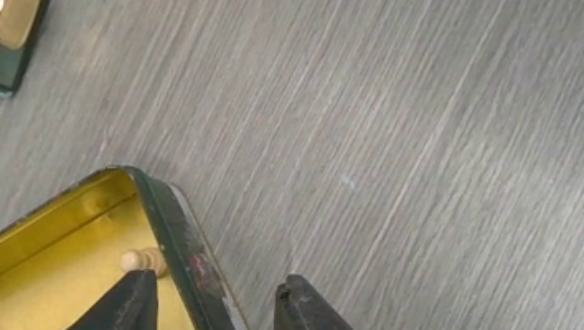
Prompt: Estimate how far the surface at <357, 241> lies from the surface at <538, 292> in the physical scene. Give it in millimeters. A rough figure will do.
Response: 80

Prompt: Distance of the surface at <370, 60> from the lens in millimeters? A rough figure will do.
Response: 346

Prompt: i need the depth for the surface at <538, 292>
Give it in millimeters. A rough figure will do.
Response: 309

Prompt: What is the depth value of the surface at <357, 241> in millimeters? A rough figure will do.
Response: 332

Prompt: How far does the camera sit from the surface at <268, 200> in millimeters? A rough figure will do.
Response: 346

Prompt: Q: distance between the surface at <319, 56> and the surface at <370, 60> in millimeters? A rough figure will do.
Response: 25

